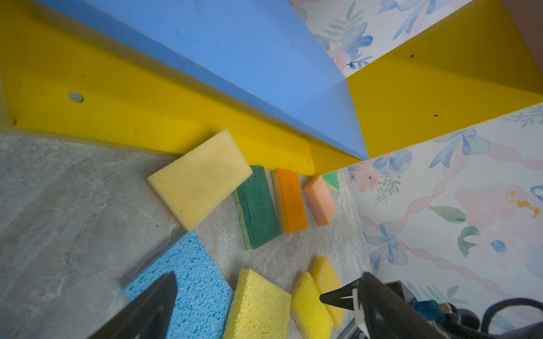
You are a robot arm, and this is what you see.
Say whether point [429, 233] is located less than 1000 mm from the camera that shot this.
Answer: Yes
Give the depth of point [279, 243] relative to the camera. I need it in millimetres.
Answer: 349 mm
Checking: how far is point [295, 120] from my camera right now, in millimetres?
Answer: 202 mm
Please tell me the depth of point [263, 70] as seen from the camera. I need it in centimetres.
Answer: 17.1 cm
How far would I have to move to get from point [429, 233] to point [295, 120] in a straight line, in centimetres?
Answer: 71.6 cm
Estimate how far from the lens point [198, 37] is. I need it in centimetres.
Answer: 11.9 cm
